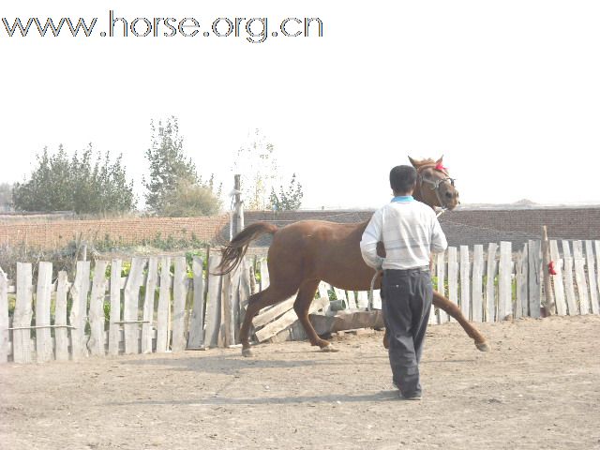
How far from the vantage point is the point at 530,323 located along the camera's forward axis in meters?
11.5

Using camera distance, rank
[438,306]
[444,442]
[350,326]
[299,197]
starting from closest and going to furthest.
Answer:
1. [444,442]
2. [438,306]
3. [350,326]
4. [299,197]

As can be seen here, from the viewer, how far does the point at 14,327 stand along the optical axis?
9.05 meters

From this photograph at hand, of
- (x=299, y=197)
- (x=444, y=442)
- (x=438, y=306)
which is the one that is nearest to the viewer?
(x=444, y=442)

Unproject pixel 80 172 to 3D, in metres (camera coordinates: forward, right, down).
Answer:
(46.50, -13.25, -3.19)

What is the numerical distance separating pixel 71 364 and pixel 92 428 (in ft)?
10.6

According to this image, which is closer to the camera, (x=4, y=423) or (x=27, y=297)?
(x=4, y=423)

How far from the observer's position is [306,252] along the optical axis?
371 inches

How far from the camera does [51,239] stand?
3081cm

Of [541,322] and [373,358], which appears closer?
[373,358]

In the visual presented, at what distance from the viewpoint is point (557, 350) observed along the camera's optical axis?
29.8 feet

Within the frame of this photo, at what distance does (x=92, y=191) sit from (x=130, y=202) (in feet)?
9.52

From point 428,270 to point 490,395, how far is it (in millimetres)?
1203

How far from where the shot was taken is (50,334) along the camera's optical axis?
9180 millimetres

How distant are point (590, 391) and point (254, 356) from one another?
160 inches

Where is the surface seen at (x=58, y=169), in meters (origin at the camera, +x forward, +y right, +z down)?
(46.50, -14.55, -3.36)

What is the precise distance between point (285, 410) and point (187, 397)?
3.65 ft

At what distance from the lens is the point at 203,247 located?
3119 cm

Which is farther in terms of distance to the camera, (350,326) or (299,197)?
(299,197)

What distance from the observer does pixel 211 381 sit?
786 centimetres

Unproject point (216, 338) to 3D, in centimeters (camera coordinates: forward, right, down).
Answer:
(1010, -110, 149)

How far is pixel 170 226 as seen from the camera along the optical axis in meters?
34.2

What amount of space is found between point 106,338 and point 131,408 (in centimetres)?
306
